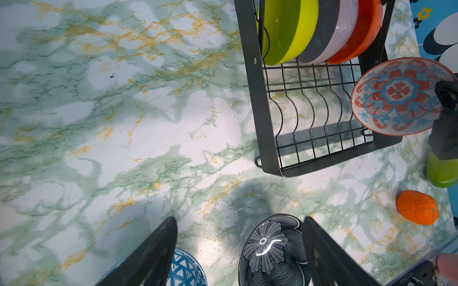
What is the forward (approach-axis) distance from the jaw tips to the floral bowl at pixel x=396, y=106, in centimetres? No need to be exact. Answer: Close to 19 centimetres.
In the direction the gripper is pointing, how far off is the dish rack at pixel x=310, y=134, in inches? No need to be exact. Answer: 9 inches or so.
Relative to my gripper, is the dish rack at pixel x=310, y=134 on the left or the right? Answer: Right, I think.
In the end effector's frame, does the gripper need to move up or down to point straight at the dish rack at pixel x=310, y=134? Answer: It's down.
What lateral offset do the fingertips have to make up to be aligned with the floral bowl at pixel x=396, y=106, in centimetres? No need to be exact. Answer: 26 centimetres to the right, roughly.
